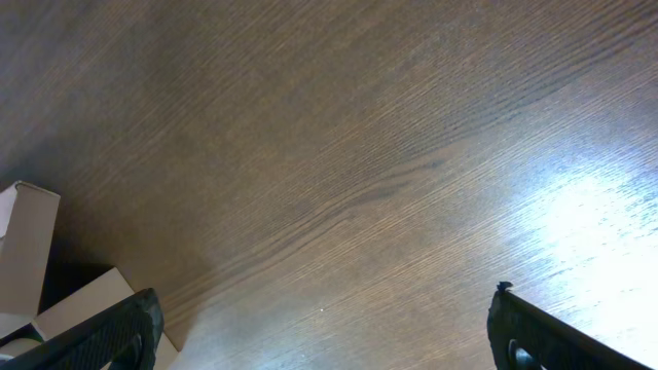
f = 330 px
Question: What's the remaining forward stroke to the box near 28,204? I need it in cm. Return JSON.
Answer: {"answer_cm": 23.0}

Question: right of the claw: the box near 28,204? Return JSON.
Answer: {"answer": false}

